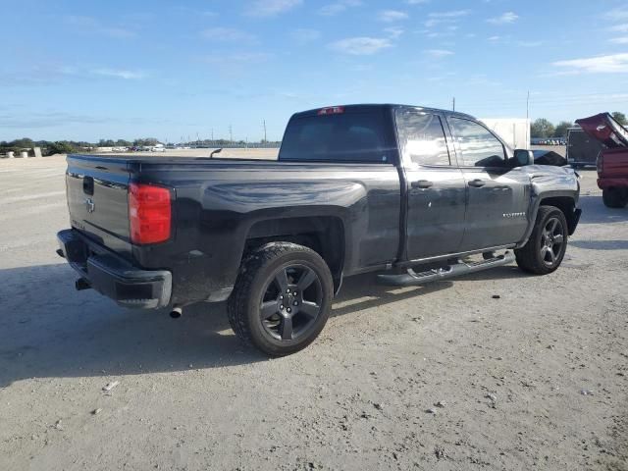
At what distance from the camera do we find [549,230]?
631 centimetres

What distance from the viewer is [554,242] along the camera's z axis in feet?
21.0

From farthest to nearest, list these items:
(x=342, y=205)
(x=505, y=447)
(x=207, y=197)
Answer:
(x=342, y=205) > (x=207, y=197) > (x=505, y=447)

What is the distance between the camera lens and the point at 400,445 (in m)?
2.81

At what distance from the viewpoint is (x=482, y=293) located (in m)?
5.57

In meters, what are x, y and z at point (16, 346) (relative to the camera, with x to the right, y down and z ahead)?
(-2.37, 0.89, 4.11)

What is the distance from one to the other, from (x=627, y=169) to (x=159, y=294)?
11600 millimetres

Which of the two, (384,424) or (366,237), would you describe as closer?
(384,424)

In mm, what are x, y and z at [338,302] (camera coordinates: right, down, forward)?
(245, 686, 5262)

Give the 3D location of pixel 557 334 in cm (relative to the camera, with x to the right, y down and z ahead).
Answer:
(207, 84, 438)

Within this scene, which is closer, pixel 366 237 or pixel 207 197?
pixel 207 197

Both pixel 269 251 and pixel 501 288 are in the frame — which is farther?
pixel 501 288

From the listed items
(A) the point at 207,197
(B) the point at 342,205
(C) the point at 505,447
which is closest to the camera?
(C) the point at 505,447

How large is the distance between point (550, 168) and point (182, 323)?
15.4 ft

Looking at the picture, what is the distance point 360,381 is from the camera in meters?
3.56

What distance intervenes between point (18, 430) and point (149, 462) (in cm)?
91

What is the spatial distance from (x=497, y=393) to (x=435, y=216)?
1879 mm

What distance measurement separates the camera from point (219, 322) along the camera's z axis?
15.4 ft

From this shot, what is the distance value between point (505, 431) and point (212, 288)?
6.75ft

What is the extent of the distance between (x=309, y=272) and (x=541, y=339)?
2021mm

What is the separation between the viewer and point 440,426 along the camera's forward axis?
9.86 feet

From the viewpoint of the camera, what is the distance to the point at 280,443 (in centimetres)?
285

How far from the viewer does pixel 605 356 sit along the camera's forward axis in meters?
3.94
